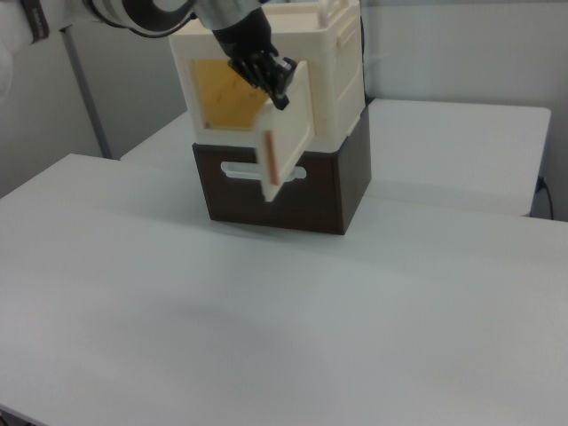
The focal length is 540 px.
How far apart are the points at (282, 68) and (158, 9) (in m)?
0.213
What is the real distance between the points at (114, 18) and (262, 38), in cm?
19.9
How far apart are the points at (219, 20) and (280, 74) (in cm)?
11.8
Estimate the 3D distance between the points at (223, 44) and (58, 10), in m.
0.211
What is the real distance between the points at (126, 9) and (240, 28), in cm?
16.7
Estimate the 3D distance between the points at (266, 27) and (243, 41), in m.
0.042
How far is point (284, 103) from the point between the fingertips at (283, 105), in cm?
1.9
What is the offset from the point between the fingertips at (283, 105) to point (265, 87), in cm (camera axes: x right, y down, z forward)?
-2.7, -2.0, -3.7
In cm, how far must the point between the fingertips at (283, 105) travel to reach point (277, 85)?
6.8
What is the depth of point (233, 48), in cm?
73.7
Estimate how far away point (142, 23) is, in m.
0.611
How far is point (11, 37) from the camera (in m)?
0.585
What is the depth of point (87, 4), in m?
0.653
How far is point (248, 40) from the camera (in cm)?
72.7
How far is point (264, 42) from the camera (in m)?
0.741
